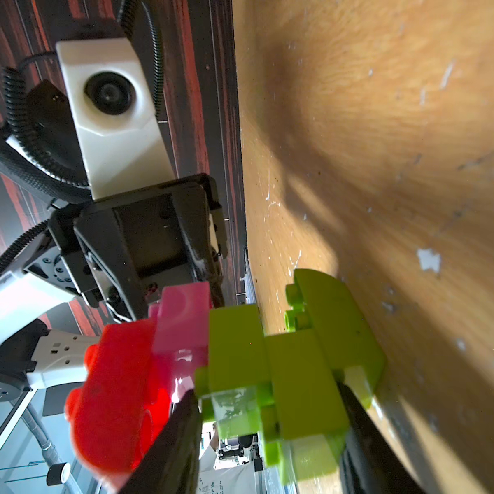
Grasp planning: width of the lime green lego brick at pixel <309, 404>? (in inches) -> Looks like 0.7 inches.
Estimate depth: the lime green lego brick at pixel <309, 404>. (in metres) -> Depth: 0.075 metres.
